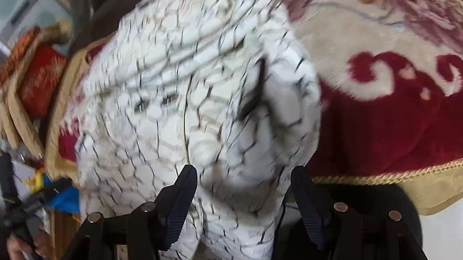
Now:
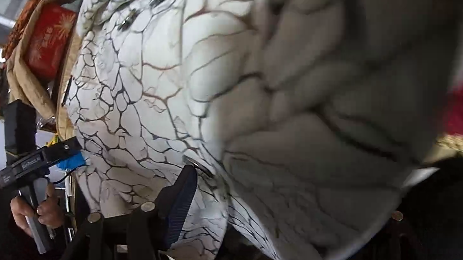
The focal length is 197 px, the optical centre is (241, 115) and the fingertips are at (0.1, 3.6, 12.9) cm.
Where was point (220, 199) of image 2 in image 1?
[198, 225]
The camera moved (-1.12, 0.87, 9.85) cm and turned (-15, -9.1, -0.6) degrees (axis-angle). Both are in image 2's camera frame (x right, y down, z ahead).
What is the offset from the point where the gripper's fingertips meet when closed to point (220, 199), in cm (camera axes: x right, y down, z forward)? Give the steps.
Same point in image 1: (198, 225)
Lens distortion: too large to triangulate
Depth by eye ~ 12.1 cm
Right of the camera ~ -1.4 cm
Down from the camera ~ 5.5 cm
From the fingertips = (right, down, depth) - fingertips = (-1.4, 5.5, 12.1) - (0.1, 3.6, 12.9) = (-1.5, 1.9, -0.8) cm
Between the fingers? maybe
